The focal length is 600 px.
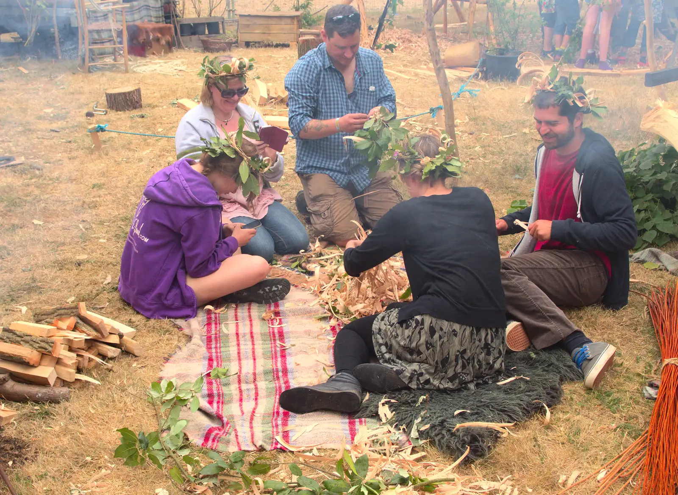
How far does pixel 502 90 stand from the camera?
1051 centimetres

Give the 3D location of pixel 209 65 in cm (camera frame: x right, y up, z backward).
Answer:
(-102, 144, -471)

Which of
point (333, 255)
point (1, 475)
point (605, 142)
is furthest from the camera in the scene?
point (333, 255)

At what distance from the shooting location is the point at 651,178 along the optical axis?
5359mm

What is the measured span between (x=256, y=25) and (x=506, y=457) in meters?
13.1

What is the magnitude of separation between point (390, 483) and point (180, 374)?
1.59 meters

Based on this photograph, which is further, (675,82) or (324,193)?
(675,82)

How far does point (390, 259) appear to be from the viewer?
15.5 ft

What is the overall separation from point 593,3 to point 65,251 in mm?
10515

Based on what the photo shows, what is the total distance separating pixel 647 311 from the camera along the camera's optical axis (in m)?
4.21

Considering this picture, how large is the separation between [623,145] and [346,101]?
4031 millimetres

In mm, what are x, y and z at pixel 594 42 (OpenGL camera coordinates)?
(5136, 4123, -12016)

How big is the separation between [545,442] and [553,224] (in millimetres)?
1442

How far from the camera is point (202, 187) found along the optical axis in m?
3.88

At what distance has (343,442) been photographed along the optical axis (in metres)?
2.79

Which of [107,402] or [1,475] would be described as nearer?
[1,475]

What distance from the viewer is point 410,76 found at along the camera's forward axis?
11.7 meters

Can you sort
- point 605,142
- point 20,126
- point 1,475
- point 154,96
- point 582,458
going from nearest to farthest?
1. point 1,475
2. point 582,458
3. point 605,142
4. point 20,126
5. point 154,96

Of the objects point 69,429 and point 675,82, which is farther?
point 675,82

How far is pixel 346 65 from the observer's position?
5184 millimetres

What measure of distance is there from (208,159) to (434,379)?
2061 millimetres

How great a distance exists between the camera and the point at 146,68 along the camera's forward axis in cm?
1264

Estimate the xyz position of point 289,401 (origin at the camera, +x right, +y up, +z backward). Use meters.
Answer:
(-0.27, -0.83, -3.21)
